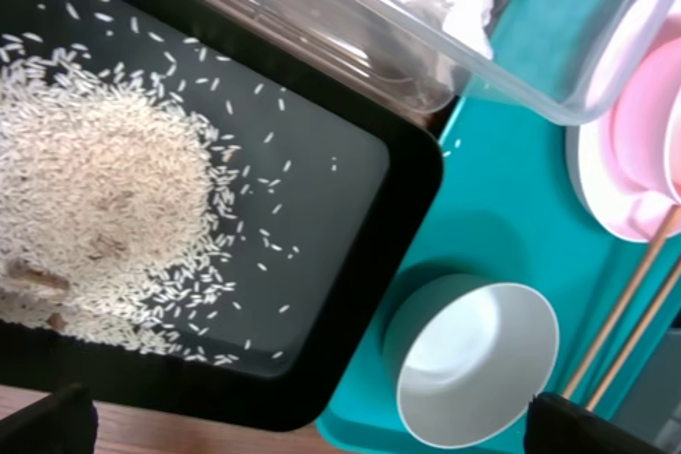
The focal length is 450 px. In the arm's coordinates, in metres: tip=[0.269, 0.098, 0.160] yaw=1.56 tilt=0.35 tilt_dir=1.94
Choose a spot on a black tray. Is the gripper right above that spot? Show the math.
Black tray: pixel (353, 213)
Spot straight below the gripper: (212, 215)
Offset right in the picture ~ 0.084 m
Offset up in the picture ~ -0.005 m
Picture right, in the arm's axes = (cos(yaw), sin(yaw)) = (cos(1.56), sin(1.56)) = (0.011, 1.000)
Picture up, in the arm's axes = (-sin(yaw), cos(yaw)) = (-1.000, 0.011)
Move = offset right * picture right + offset up * picture up = 0.084 * (0.011, 1.000) + (-0.005) * (-1.000, 0.011) = (0.006, 0.084) m
Goal = tip + move = (0.269, 0.098) + (0.006, 0.084) = (0.275, 0.182) m
Distance to move = sqrt(0.006**2 + 0.084**2) = 0.084 m
Lined up (within 0.02 m)? 0.084 >= 0.02, so no
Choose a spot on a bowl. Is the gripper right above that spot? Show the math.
Bowl: pixel (472, 338)
Spot straight below the gripper: (212, 215)
Offset right in the picture ~ 0.184 m
Offset up in the picture ~ -0.106 m
Picture right, in the arm's axes = (cos(yaw), sin(yaw)) = (cos(1.56), sin(1.56)) = (0.011, 1.000)
Picture up, in the arm's axes = (-sin(yaw), cos(yaw)) = (-1.000, 0.011)
Move = offset right * picture right + offset up * picture up = 0.184 * (0.011, 1.000) + (-0.106) * (-1.000, 0.011) = (0.108, 0.183) m
Goal = tip + move = (0.269, 0.098) + (0.108, 0.183) = (0.377, 0.281) m
Distance to move = sqrt(0.108**2 + 0.183**2) = 0.212 m
Lined up (within 0.02 m)? 0.212 >= 0.02, so no
